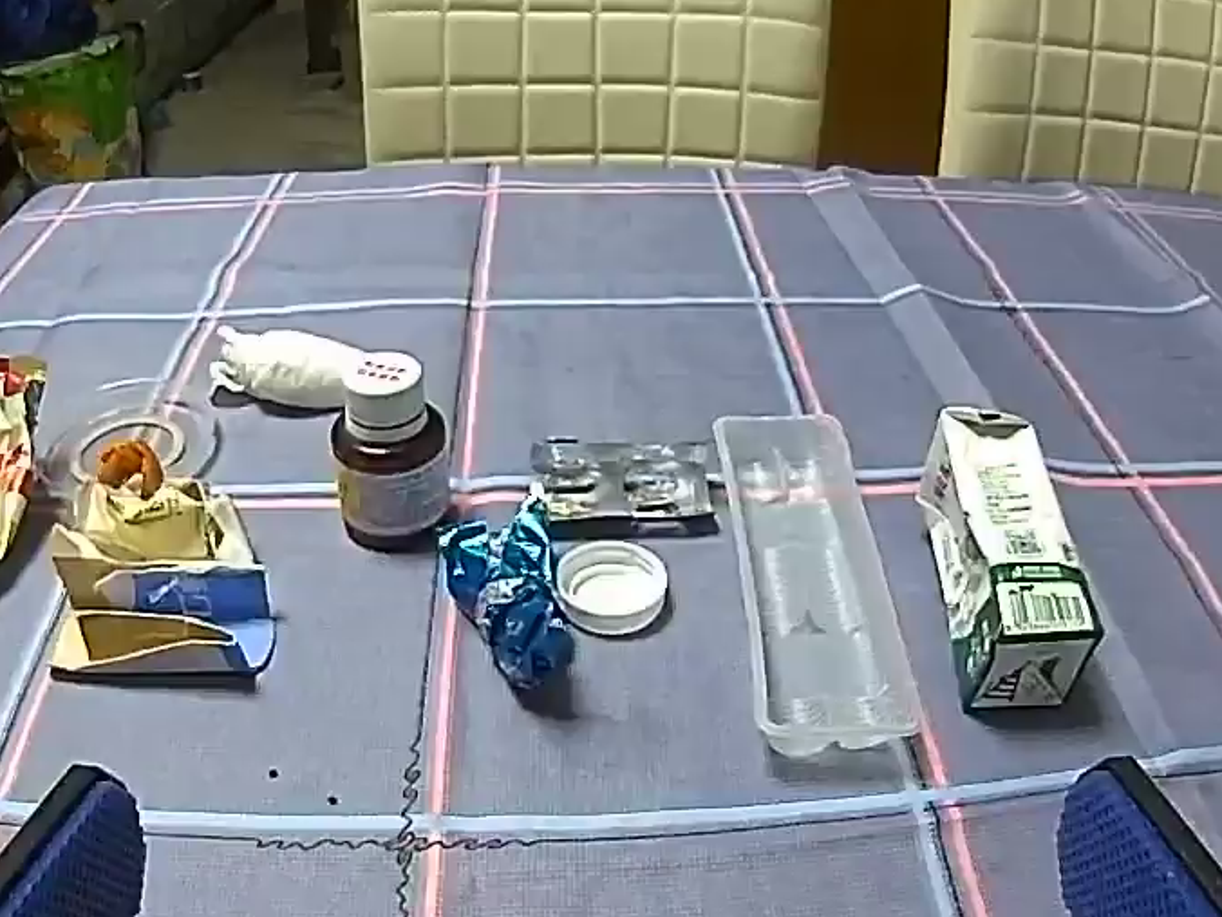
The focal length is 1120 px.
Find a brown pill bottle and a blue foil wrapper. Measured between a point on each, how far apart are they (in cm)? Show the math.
Brown pill bottle: at (385, 445), depth ~ 40.9 cm
Blue foil wrapper: at (496, 567), depth ~ 38.4 cm
Offset across the image ~ 6.1 cm
Depth offset = 40.9 - 38.4 = 2.5 cm
Distance = sqrt(offset across the image**2 + depth offset**2) = sqrt(6.1**2 + 2.5**2) = 6.6 cm
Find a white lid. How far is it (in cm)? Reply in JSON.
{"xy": [617, 583], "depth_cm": 41.4}
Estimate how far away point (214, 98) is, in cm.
340.6
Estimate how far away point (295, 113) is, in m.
3.249
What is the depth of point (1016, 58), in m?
0.850
